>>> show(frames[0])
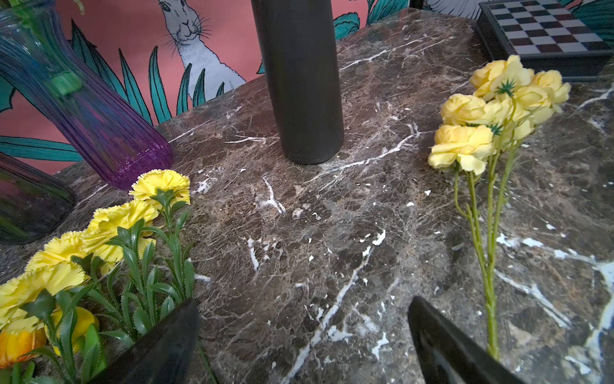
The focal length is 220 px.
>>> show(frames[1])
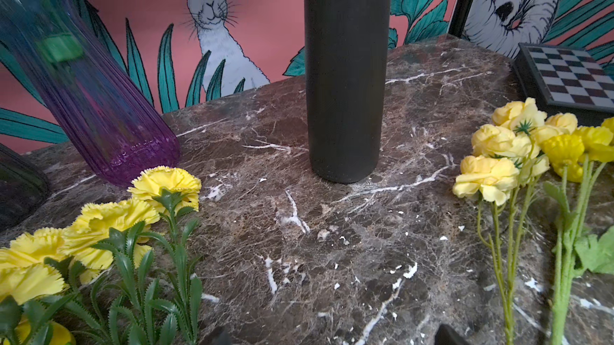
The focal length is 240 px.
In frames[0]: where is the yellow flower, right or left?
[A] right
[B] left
B
